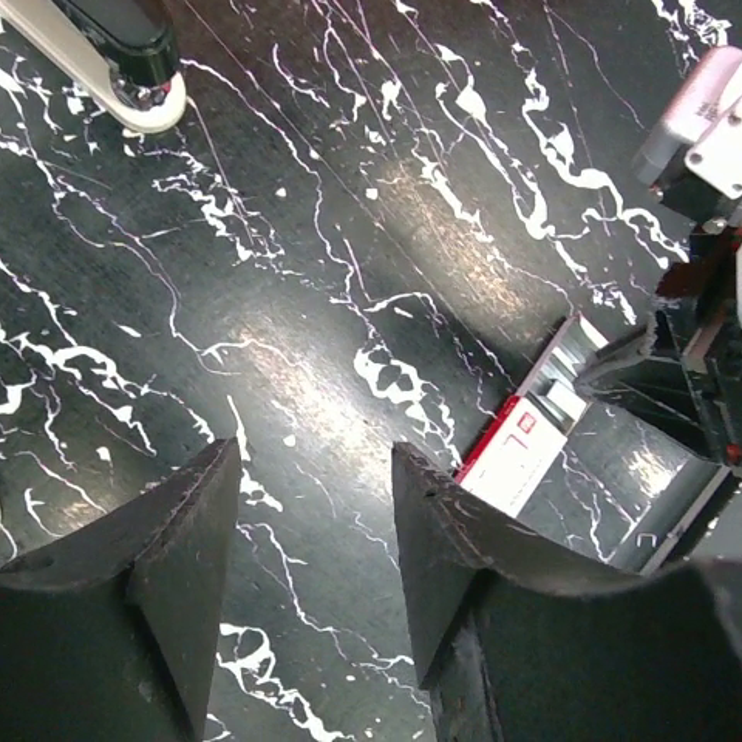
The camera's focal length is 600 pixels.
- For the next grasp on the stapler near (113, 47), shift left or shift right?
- The answer is left.
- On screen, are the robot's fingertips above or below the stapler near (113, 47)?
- The robot's fingertips appear below the stapler near (113, 47) in the image.
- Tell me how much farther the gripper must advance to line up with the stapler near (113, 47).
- Approximately 166 millimeters.
